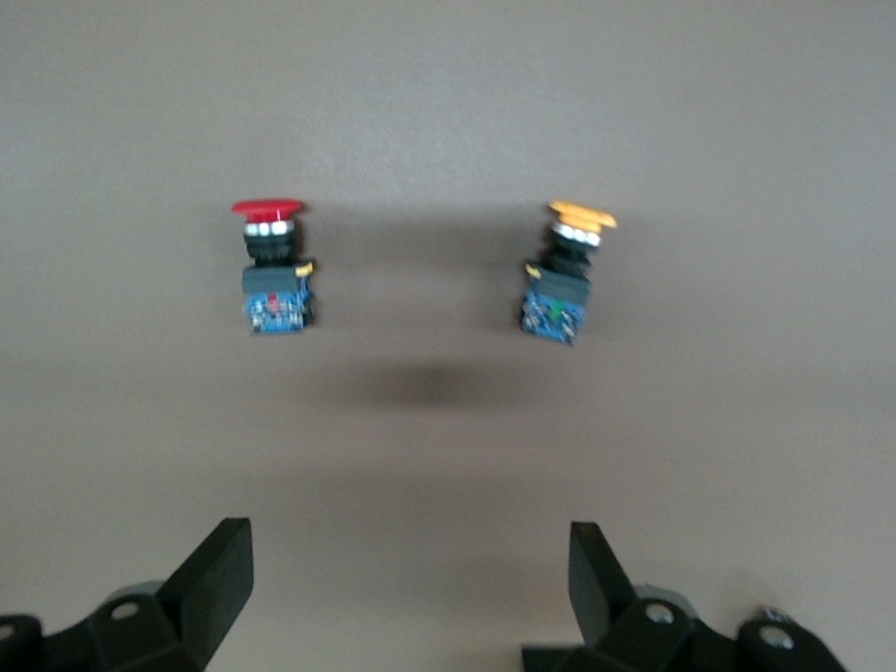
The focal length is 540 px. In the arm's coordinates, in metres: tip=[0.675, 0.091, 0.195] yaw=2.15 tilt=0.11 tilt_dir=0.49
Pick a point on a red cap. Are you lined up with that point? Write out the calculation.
Red cap: at (269, 209)
Where the gripper would land: (434, 360)
Offset right in the picture ~ -0.089 m
Offset up in the picture ~ 0.099 m
Picture right, in the arm's axes = (cos(yaw), sin(yaw)) = (cos(2.15), sin(2.15)) = (-0.547, 0.837)
Picture up, in the arm's axes = (-sin(yaw), cos(yaw)) = (-0.837, -0.547)
Move = offset right * picture right + offset up * picture up = -0.089 * (-0.547, 0.837) + 0.099 * (-0.837, -0.547) = (-0.034, -0.129) m
Goal = tip + move = (0.675, 0.091) + (-0.034, -0.129) = (0.641, -0.038) m
Distance to move = sqrt((-0.034)**2 + (-0.129)**2) = 0.133 m
Lined up (within 0.02 m)? 0.133 >= 0.02, so no
